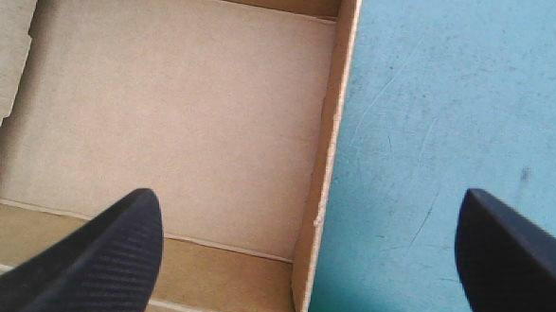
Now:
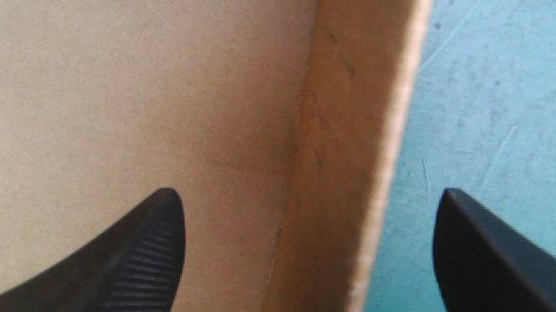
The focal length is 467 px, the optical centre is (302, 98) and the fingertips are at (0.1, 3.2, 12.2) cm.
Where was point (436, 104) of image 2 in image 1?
[393, 106]
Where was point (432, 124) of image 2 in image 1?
[392, 117]
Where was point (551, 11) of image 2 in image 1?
[447, 61]
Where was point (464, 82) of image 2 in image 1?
[407, 96]
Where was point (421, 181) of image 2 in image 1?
[388, 147]
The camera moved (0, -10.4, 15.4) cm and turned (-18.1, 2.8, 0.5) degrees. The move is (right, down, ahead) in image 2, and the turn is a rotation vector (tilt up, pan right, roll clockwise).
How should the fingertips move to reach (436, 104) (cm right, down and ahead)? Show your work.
Match in image 1: (393, 106)
Lens distortion: small
With the camera's turn undone = (393, 106) rotated by (18.1, -2.8, -0.5) degrees = (372, -46)
Shift in y = -46 - 104 = -150 px
Pixels from centre = -46 - 98 = -144 px
Depth = (focal length * move down - pixels from centre * move ahead) / shift = (467 * (-10.4) - (-144) * 15.4) / (-150) = (-4856.8 - (-2217.6)) / (-150) = -2639.2 / (-150) = 17.6 cm
Right of the camera = (x - centre x) * depth / focal length = (436 - 302) * 17.6 / 467 = 5.1 cm
Down from the camera = (y - centre y) * depth / focal length = (104 - 98) * 17.6 / 467 = 0.2 cm
From the fingertips = (right, down, depth) - fingertips = (5.1, 0.2, 17.6) - (0.1, 3.2, 12.2) = (5.0, -3.0, 5.4) cm
If I closed now, would that point be between the fingertips? no
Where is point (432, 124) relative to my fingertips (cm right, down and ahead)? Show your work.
Match in image 1: (392, 117)
Lens distortion: small
With the camera's turn undone = (392, 117) rotated by (18.1, -2.8, -0.5) degrees = (371, -34)
Shift in y = -34 - 124 = -158 px
Pixels from centre = -34 - 98 = -132 px
Depth = (focal length * move down - pixels from centre * move ahead) / shift = (467 * (-10.4) - (-132) * 15.4) / (-158) = (-4856.8 - (-2032.8)) / (-158) = -2824 / (-158) = 17.9 cm
Right of the camera = (x - centre x) * depth / focal length = (432 - 302) * 17.9 / 467 = 5.0 cm
Down from the camera = (y - centre y) * depth / focal length = (124 - 98) * 17.9 / 467 = 1.0 cm
From the fingertips = (right, down, depth) - fingertips = (5.0, 1.0, 17.9) - (0.1, 3.2, 12.2) = (4.9, -2.2, 5.7) cm
If I closed now, would that point be between the fingertips? no
